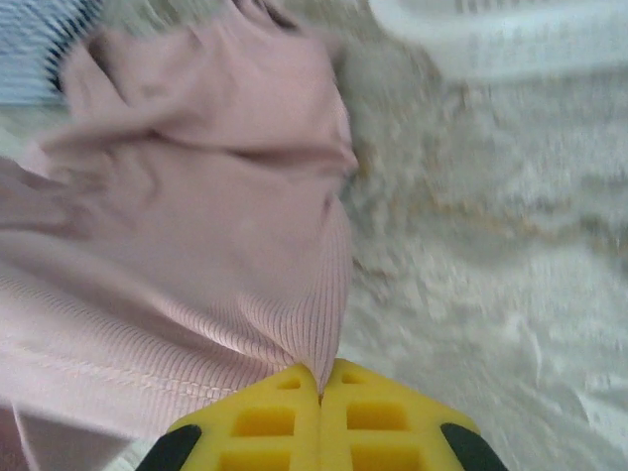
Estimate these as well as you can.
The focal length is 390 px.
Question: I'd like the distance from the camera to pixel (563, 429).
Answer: Somewhere near 22.0 centimeters.

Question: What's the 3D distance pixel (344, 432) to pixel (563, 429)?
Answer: approx 22.5 centimeters

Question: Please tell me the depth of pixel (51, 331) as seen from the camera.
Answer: It's 14.4 centimeters away.

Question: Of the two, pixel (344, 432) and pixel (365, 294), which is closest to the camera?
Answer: Pixel (344, 432), it seems.

